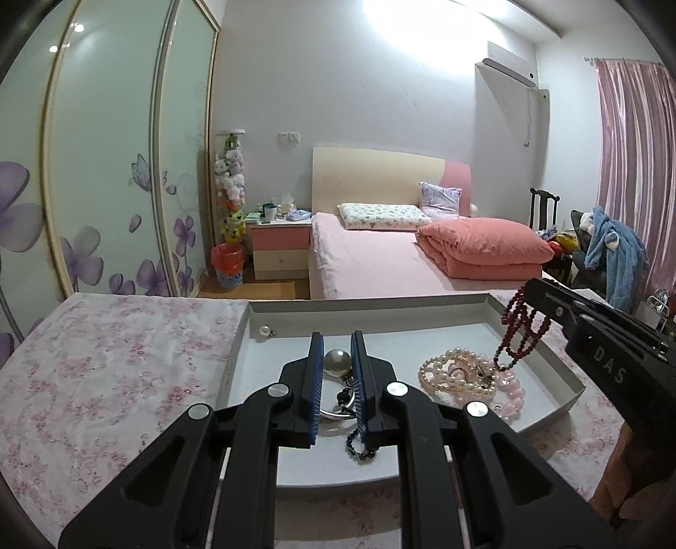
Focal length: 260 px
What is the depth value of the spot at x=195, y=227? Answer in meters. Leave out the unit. 1.730
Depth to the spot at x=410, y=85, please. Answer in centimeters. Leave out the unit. 180.6
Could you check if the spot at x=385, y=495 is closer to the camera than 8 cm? no
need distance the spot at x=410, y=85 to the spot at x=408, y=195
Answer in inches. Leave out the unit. 41.4
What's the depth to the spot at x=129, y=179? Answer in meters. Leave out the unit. 0.885
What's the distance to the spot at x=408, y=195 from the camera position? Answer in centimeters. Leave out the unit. 214.1
